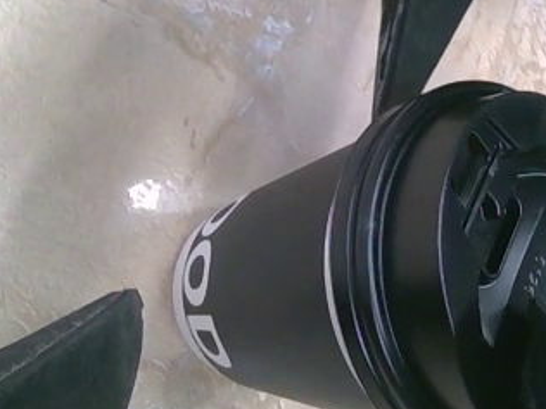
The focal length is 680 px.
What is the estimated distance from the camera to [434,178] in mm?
128

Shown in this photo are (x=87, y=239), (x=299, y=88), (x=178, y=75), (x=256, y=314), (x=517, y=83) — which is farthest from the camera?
(x=517, y=83)

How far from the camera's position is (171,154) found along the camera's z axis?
23.3 centimetres

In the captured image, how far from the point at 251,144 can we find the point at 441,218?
13.7 cm

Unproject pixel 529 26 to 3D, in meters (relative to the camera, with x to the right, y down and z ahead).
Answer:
(0.149, -0.104, 0.374)

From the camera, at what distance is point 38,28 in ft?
0.704

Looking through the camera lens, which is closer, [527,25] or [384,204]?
[384,204]

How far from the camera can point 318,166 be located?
17.4cm

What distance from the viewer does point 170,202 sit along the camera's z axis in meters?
0.230

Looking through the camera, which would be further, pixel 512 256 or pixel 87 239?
pixel 87 239

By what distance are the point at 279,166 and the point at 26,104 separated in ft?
0.296

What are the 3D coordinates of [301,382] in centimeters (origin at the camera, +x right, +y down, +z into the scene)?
(0.7, 4.3, 16.2)

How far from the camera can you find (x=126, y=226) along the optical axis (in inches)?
8.68

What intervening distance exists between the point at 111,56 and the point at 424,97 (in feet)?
0.389

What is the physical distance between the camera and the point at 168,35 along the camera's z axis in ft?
0.786

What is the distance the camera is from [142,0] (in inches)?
9.28

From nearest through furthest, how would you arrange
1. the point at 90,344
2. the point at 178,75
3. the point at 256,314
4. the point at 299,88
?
the point at 90,344 < the point at 256,314 < the point at 178,75 < the point at 299,88

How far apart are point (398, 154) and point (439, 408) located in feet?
0.169

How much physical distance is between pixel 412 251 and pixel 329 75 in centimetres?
16.6

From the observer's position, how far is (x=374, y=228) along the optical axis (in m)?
0.130

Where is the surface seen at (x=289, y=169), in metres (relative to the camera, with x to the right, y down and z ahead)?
(0.007, -0.013, 0.261)

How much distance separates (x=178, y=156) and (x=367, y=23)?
116 millimetres

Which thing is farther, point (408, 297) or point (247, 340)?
point (247, 340)
